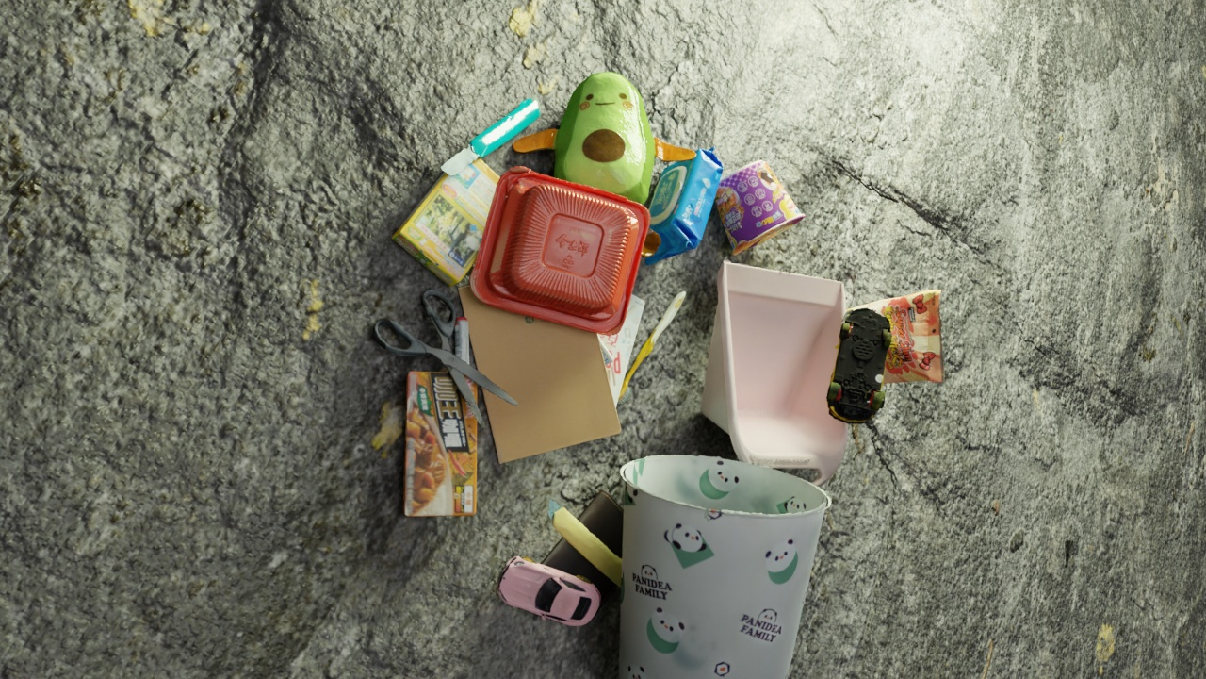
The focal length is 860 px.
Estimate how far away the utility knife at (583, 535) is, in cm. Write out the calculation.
Edge pixels: (605, 493), (605, 576)
True size across the view ~ 9.6 cm
Apparent size = 576 - 493 = 83 px
Distance = focal length * true size / apparent size = 860 * 9.6 / 83 = 99.5 cm
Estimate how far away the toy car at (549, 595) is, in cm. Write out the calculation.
Edge pixels: (500, 574), (598, 610)
True size across the view ~ 11.5 cm
Apparent size = sqrt((598 - 500)**2 + (610 - 574)**2) = 104 px
Distance = focal length * true size / apparent size = 860 * 11.5 / 104 = 95.1 cm
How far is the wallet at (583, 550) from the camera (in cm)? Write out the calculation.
Edge pixels: (600, 492), (579, 625)
True size across the view ~ 15.9 cm
Apparent size = sqrt((600 - 579)**2 + (625 - 492)**2) = 135 px
Distance = focal length * true size / apparent size = 860 * 15.9 / 135 = 101.3 cm
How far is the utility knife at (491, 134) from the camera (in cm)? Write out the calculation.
Edge pixels: (446, 173), (538, 104)
True size across the view ~ 13.6 cm
Apparent size = sqrt((538 - 446)**2 + (173 - 104)**2) = 115 px
Distance = focal length * true size / apparent size = 860 * 13.6 / 115 = 101.7 cm
